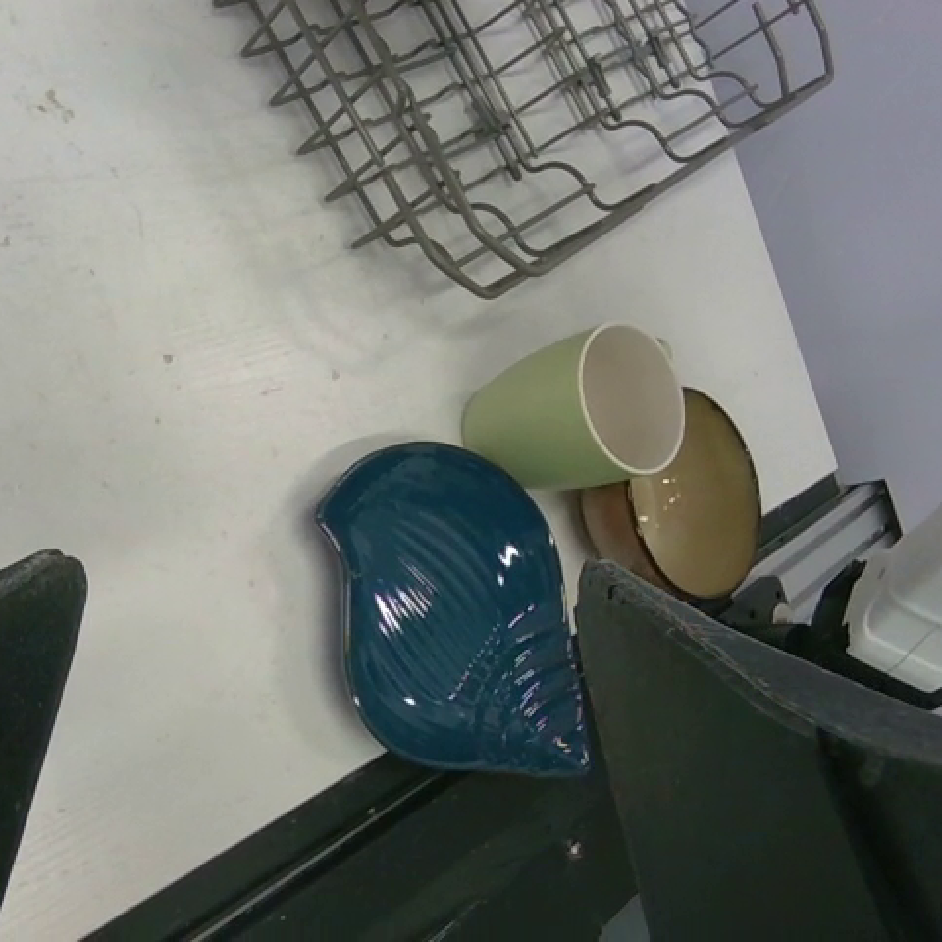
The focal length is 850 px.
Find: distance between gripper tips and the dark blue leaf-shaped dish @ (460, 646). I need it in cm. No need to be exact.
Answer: 30 cm.
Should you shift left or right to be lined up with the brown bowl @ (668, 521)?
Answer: Right.
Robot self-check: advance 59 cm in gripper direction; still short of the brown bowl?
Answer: No.
